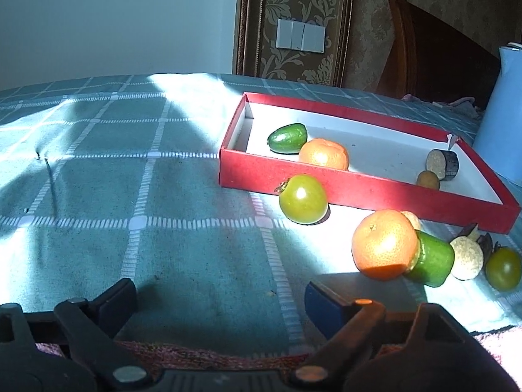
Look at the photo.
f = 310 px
To reach the small brown round fruit at [426, 179], which way would the yellow-green tomato at [304, 202] need to slide across the image, right or left?

right

From what you can see on screen, is the orange at [385, 241] up or down from the red box at [389, 159]?

down

Look at the red box at [389, 159]: is the yellow-green tomato at [304, 202] to its left or its right in the photo?

left

The red box at [389, 159] is staying where it is; to get the yellow-green tomato at [304, 202] there, must it go farther from the camera or closer to it?

farther

in this photo, which way does the yellow-green tomato at [304, 202] have to slide to end up at the orange at [385, 241]: right or left?

right

The orange at [385, 241] is fixed. To meet it, should the red box at [389, 159] go farther from the camera or closer to the camera? Reply with one of those two words.

closer

